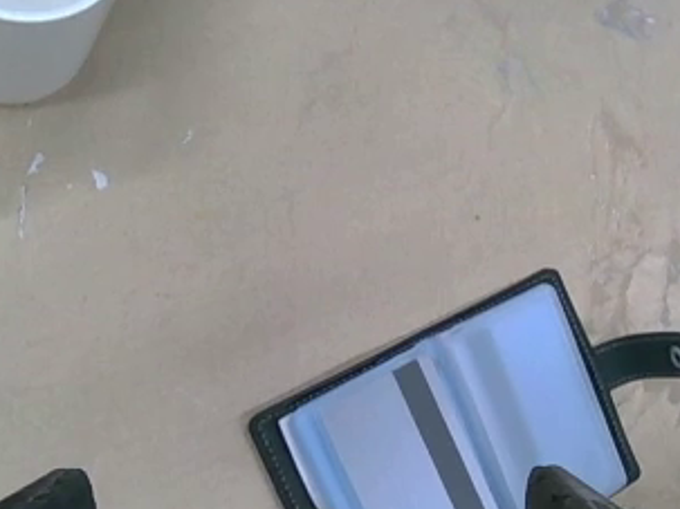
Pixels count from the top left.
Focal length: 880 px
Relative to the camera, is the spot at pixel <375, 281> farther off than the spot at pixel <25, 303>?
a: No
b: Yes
b
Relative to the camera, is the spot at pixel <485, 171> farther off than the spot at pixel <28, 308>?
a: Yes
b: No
a
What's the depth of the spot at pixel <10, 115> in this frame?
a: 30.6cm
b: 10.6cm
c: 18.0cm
a
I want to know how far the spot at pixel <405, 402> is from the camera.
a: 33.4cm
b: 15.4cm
a
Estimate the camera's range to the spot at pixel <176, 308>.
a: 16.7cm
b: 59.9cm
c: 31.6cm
c
